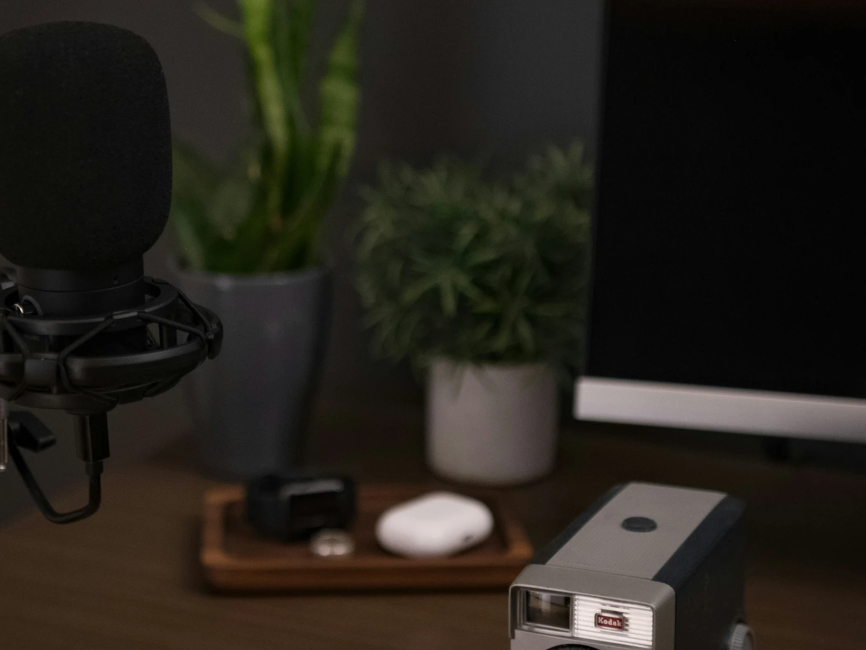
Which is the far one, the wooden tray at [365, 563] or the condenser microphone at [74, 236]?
The wooden tray.
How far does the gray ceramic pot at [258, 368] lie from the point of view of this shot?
137.7 cm.
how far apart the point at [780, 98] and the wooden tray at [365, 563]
34.4 cm.
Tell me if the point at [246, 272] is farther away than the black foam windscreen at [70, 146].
Yes.
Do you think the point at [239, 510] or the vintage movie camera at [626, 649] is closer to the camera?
The vintage movie camera at [626, 649].
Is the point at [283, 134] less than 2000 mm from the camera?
Yes.
